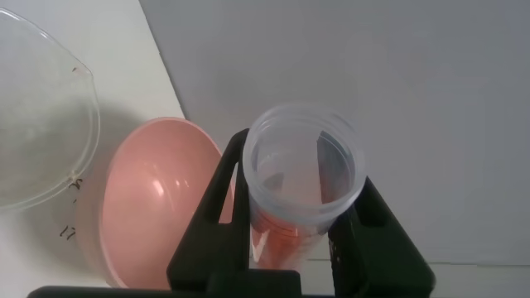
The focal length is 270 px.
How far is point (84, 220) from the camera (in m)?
0.173
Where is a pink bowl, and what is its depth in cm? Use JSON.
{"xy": [142, 193], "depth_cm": 25.7}
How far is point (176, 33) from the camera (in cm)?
30.7
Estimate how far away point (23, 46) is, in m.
0.198
